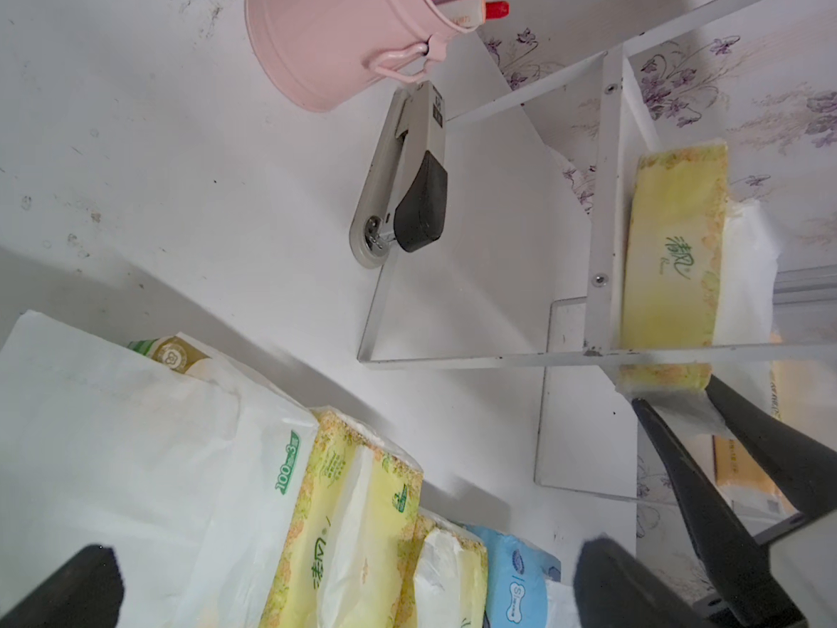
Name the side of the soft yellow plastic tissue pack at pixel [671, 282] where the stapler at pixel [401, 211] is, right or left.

left

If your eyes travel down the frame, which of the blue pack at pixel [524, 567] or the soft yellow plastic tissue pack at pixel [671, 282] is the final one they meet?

the blue pack

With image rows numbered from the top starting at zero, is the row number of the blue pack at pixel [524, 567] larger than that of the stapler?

yes

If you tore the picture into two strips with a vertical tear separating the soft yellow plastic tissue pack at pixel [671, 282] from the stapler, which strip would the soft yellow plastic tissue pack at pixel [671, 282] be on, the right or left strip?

right

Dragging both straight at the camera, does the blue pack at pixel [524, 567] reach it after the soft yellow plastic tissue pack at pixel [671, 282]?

yes

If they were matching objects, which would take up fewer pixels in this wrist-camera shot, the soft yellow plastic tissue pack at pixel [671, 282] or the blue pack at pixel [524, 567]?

the blue pack

